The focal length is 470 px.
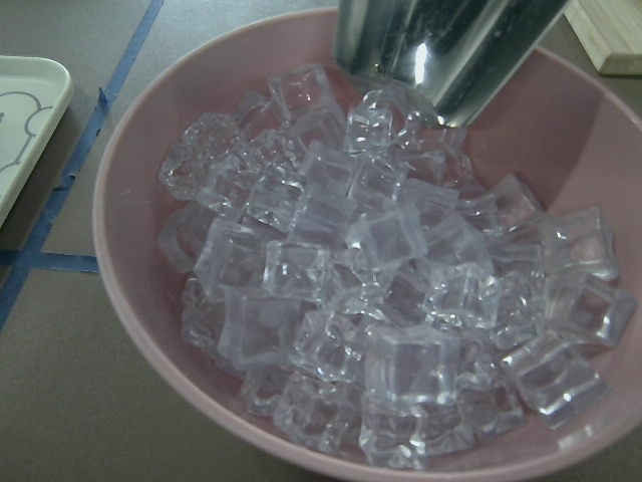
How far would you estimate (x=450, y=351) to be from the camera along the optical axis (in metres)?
0.164

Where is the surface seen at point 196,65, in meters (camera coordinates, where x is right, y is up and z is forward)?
(-0.053, 0.075, 0.196)

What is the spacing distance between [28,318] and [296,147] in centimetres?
15.4

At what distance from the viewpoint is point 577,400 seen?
0.153 meters

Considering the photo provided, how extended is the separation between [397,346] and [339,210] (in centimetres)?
6.0

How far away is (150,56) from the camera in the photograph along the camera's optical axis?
34.8 centimetres

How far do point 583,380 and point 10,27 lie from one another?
444mm

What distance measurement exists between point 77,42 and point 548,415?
39.0 cm

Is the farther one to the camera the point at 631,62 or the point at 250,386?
the point at 631,62

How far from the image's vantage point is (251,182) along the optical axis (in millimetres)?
198

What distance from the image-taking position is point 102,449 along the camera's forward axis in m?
0.195

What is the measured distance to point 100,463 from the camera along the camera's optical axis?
0.192 meters

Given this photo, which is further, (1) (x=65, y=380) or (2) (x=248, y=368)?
(1) (x=65, y=380)

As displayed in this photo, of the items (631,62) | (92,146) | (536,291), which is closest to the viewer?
(536,291)

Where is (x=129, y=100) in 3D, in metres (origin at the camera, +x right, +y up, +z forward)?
(-0.131, 0.098, 0.319)

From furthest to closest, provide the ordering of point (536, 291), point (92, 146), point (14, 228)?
point (92, 146) > point (14, 228) > point (536, 291)

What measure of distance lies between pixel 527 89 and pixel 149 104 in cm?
16.5

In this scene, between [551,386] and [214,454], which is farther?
[214,454]

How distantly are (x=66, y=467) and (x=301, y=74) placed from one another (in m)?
0.199

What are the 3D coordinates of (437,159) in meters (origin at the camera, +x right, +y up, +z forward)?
(0.054, 0.039, 0.217)

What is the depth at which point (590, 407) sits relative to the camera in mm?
150

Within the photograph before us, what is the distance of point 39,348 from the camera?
0.218m

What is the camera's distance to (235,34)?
0.668 feet
